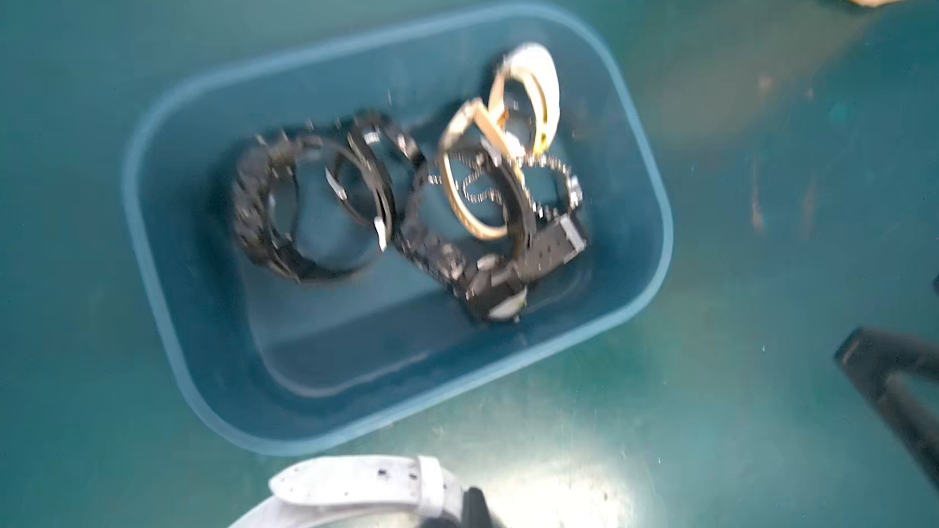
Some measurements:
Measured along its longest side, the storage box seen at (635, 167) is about 239 mm.
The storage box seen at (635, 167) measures 164 mm across.
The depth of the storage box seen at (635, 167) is 203 mm.
